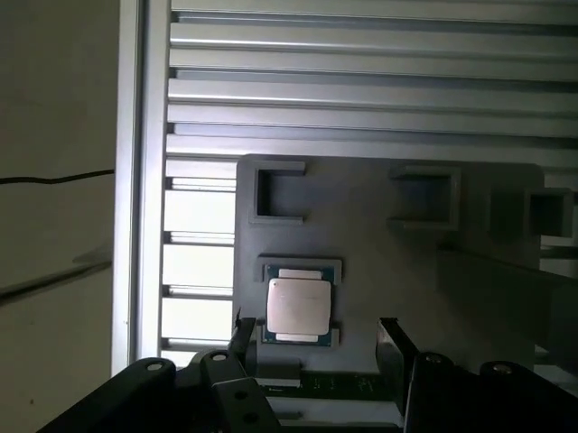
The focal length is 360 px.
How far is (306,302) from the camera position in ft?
0.785

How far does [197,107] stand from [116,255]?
0.124 metres

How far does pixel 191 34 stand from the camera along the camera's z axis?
0.256 m

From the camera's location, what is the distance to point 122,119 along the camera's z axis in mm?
257

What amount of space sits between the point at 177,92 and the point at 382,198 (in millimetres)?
165

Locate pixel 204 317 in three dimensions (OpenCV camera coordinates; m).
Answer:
(-0.063, 0.071, 0.263)

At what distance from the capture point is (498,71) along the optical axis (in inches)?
10.00

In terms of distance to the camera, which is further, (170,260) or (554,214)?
(170,260)

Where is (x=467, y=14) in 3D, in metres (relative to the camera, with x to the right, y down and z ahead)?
(0.127, -0.148, 0.253)

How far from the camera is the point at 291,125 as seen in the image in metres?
0.257

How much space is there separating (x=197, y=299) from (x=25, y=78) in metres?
1.218

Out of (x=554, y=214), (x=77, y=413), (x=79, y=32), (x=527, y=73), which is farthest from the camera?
(x=79, y=32)

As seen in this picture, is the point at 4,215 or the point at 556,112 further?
the point at 4,215

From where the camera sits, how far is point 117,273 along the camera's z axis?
0.261 m

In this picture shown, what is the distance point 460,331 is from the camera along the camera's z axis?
25.5 cm

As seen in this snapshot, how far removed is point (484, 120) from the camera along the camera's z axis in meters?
0.255

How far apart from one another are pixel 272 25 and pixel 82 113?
3.469ft

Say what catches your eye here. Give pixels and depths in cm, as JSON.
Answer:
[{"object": "grey fixture plate", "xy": [379, 261], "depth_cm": 25.3}, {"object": "cpu", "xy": [299, 306], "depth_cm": 23.9}]
